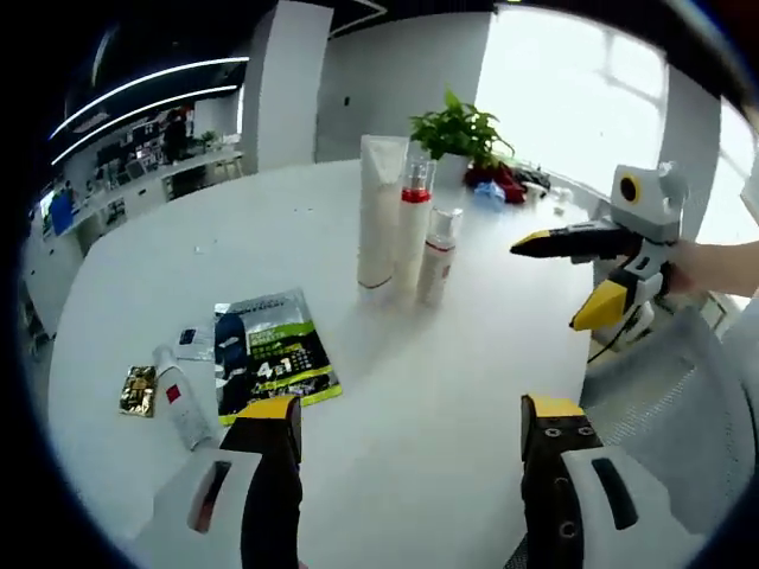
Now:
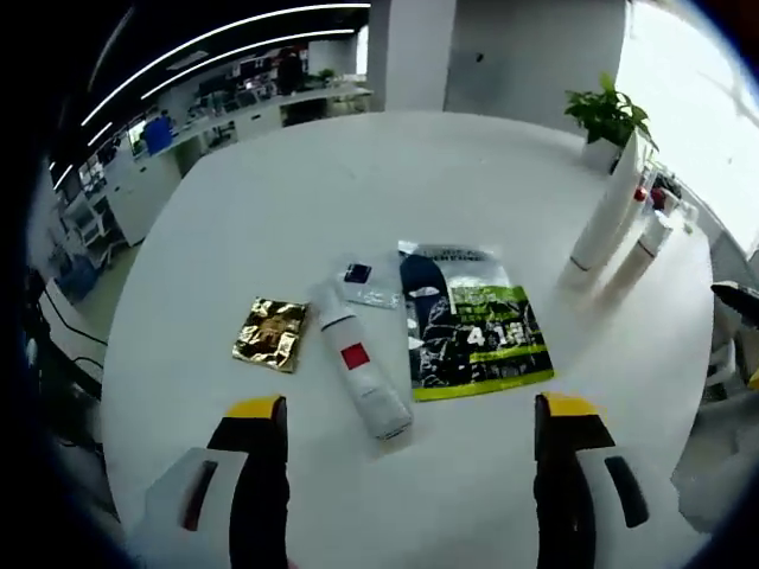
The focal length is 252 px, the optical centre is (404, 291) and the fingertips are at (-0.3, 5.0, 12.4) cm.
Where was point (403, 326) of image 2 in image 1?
[213, 371]
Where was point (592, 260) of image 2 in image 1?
[376, 276]
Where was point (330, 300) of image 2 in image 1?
[164, 359]
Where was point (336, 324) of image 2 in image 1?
[163, 374]
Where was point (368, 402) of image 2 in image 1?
[180, 425]
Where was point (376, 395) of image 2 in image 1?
[183, 419]
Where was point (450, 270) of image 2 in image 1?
[249, 320]
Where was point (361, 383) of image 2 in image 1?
[176, 412]
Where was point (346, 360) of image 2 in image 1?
[169, 398]
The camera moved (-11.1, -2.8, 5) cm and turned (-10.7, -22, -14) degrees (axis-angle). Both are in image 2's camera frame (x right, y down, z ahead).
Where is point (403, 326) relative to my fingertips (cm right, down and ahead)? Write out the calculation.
In image 1: (213, 371)
Lens distortion: too large to triangulate
Estimated depth ≈ 20.1 cm
Right of the camera = (x - centre x) * depth / focal length = (403 - 404) * 20.1 / 252 = -0.1 cm
Down from the camera = (y - centre y) * depth / focal length = (326 - 291) * 20.1 / 252 = 2.8 cm
Offset = (right, down, depth) - fingertips = (-0.1, 2.8, 20.1) - (-0.3, 5.0, 12.4) = (0.2, -2.2, 7.7) cm
Between the fingers? no
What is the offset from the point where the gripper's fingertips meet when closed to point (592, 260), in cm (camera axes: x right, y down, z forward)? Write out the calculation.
In image 1: (376, 276)
Lens distortion: too large to triangulate
Estimated depth ≈ 20.0 cm
Right of the camera ≈ 18.9 cm
Down from the camera ≈ -3.2 cm
Offset = (right, down, depth) - fingertips = (18.9, -3.2, 20.0) - (-0.3, 5.0, 12.4) = (19.2, -8.2, 7.6) cm
Between the fingers? no
